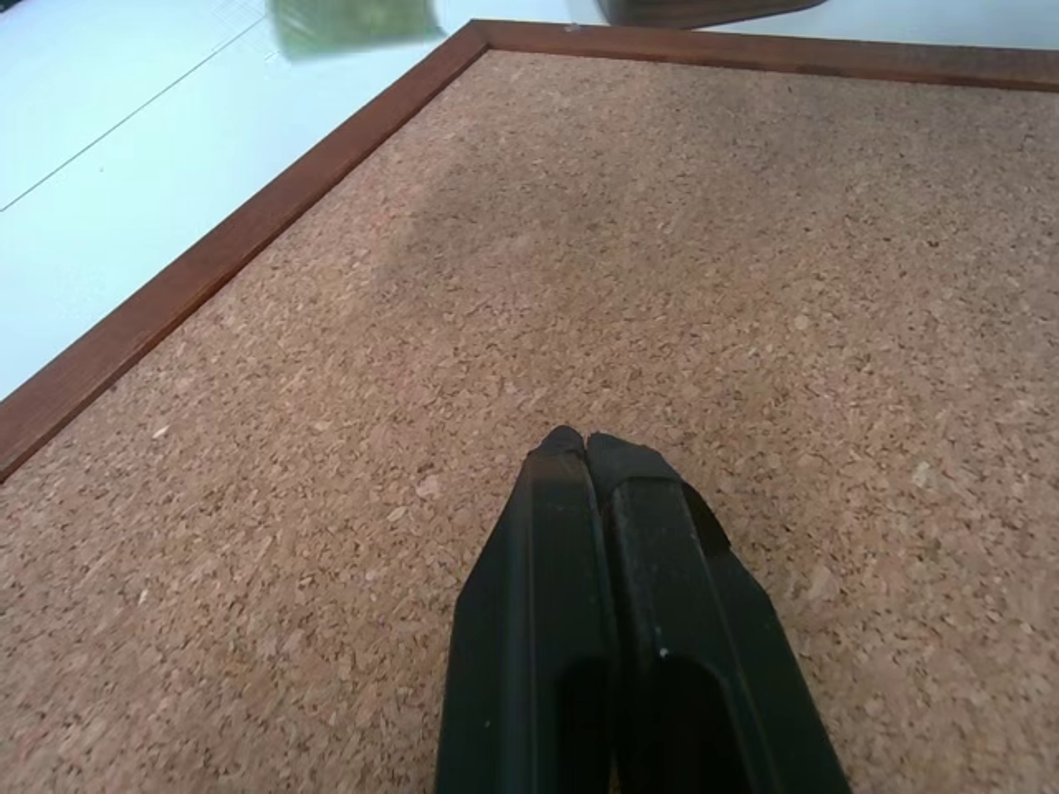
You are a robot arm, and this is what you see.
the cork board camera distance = 12.2 cm
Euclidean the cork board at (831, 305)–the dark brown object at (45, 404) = 15.8 cm
